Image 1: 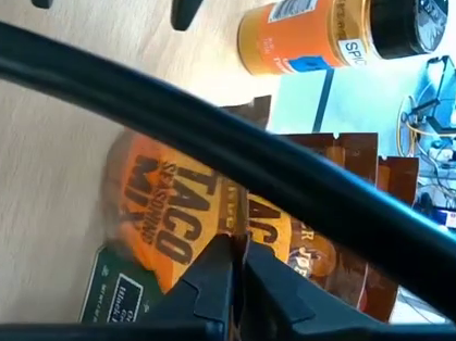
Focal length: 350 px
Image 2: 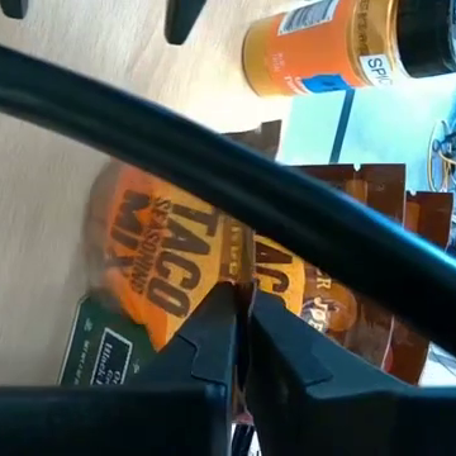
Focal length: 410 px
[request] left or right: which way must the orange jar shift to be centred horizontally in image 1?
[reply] left
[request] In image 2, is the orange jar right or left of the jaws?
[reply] right
